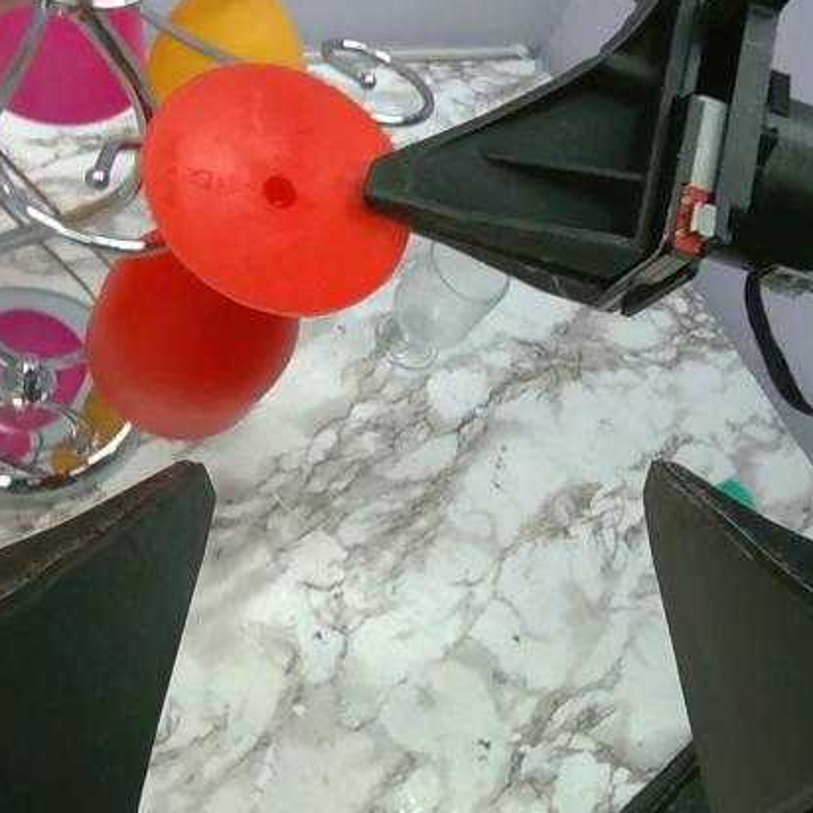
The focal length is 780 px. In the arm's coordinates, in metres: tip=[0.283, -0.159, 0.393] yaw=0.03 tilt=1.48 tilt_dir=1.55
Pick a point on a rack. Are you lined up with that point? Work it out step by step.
Rack: at (72, 444)
Going straight down, the gripper lands at: (130, 753)
Error right in the image ~ -0.074 m
Error up in the image ~ 0.166 m
Image right, in the arm's axes = (cos(yaw), sin(yaw)) = (cos(0.03), sin(0.03)) = (1.000, 0.030)
Image up, in the arm's axes = (-sin(yaw), cos(yaw)) = (-0.030, 1.000)
Move = error right * image right + error up * image up = -0.074 * (1.000, 0.030) + 0.166 * (-0.030, 1.000) = (-0.079, 0.164) m
Goal = tip + move = (0.283, -0.159) + (-0.079, 0.164) = (0.204, 0.005) m
Length of the move = sqrt((-0.079)**2 + 0.164**2) = 0.182 m
Lined up (within 0.02 m)? 0.182 >= 0.02, so no
